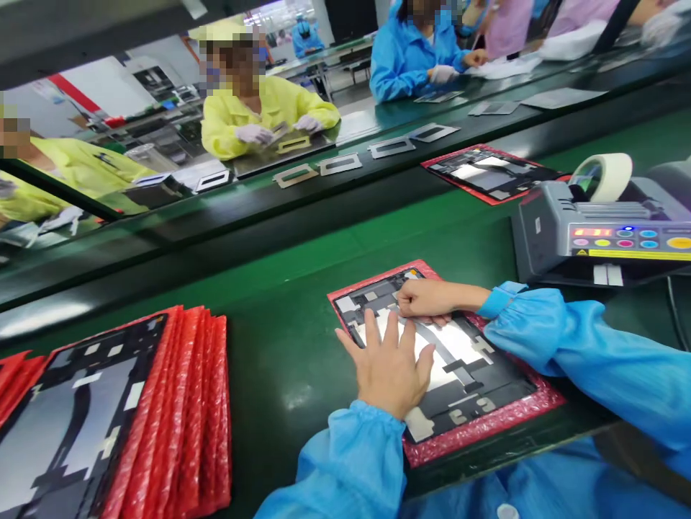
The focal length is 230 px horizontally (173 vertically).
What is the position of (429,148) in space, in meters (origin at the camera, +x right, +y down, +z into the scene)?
(0.253, -0.441, 0.674)

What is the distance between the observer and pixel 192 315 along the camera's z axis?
35.5 centimetres

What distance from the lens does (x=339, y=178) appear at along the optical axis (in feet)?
2.264

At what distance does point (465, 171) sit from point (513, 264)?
352mm

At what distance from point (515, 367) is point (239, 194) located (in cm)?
94.0

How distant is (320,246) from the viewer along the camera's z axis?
525mm

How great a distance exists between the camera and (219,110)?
922 millimetres

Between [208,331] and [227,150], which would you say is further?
[227,150]

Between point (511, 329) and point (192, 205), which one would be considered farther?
point (192, 205)

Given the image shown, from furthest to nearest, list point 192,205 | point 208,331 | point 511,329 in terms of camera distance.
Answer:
point 192,205
point 208,331
point 511,329

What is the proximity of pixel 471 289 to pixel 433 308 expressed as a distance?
0.055m

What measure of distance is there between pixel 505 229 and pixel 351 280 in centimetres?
30.8

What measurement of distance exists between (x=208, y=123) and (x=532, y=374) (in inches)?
53.96

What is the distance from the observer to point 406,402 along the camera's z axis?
0.241m

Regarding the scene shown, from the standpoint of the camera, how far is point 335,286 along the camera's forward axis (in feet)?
1.381

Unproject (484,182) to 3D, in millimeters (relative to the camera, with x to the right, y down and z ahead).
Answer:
(315, -230, 503)

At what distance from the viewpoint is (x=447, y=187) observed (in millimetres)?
531

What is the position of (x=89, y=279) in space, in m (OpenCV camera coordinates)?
(-0.747, 0.077, 0.683)

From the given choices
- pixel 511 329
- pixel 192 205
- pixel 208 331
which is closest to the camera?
pixel 511 329

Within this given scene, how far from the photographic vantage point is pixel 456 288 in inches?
10.53

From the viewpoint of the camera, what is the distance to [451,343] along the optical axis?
0.973 feet

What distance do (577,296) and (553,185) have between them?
0.201 m
